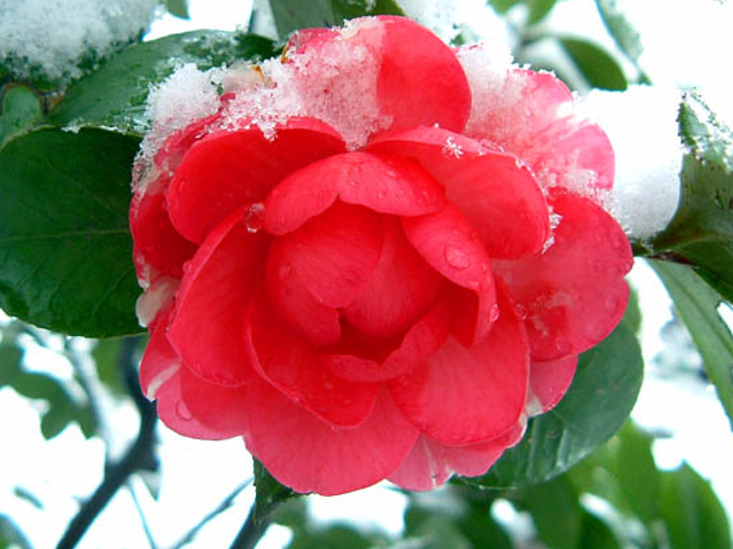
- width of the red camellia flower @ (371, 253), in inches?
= 3.0
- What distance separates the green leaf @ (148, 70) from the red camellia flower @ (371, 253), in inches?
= 2.2
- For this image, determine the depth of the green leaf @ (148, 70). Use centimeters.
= 18.9
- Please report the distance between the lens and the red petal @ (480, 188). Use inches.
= 6.7
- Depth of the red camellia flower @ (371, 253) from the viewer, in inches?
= 6.5
